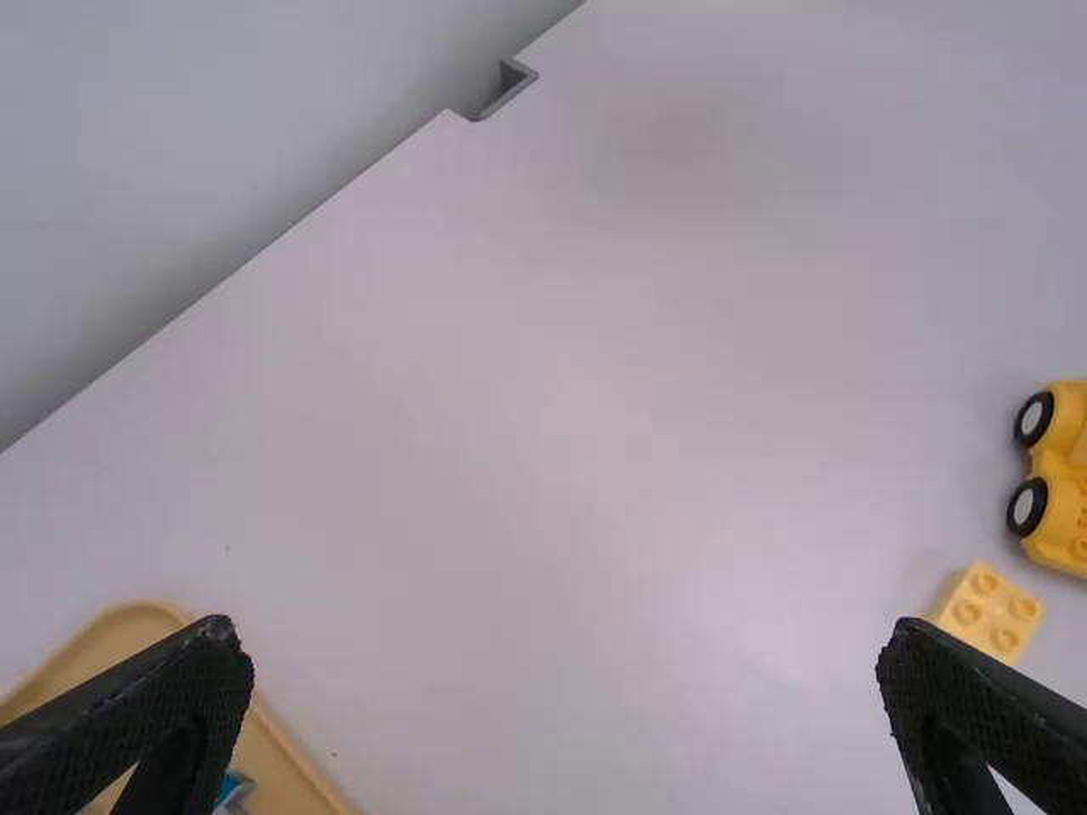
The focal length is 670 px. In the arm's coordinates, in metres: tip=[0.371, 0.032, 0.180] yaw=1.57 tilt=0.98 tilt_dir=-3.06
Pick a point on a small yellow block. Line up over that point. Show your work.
Small yellow block: at (987, 612)
Spot straight below the gripper: (624, 742)
Error right in the picture ≈ 0.156 m
Error up in the picture ≈ 0.046 m
Picture right, in the arm's axes = (cos(yaw), sin(yaw)) = (cos(1.57), sin(1.57)) = (0.001, 1.000)
Picture up, in the arm's axes = (-sin(yaw), cos(yaw)) = (-1.000, 0.001)
Move = error right · picture right + error up · picture up = 0.156 · (0.001, 1.000) + 0.046 · (-1.000, 0.001) = (-0.046, 0.156) m
Target = tip + move = (0.371, 0.032) + (-0.046, 0.156) = (0.325, 0.188) m
Length of the move = √((-0.046)² + 0.156²) = 0.163 m
Already lined up (within 0.02 m)? 0.163 ≥ 0.02, so no
